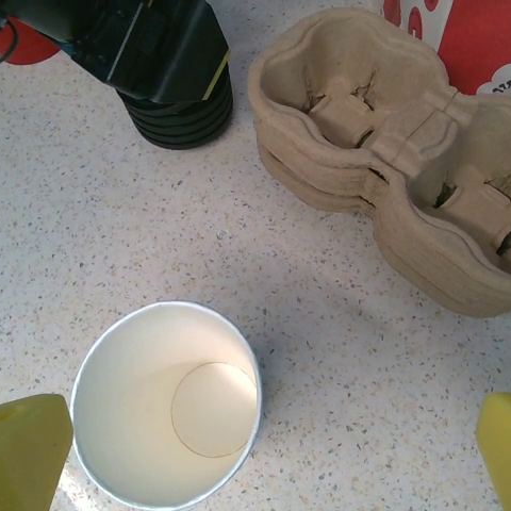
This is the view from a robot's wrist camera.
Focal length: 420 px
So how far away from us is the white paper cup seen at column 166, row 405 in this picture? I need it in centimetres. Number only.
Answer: 28.5
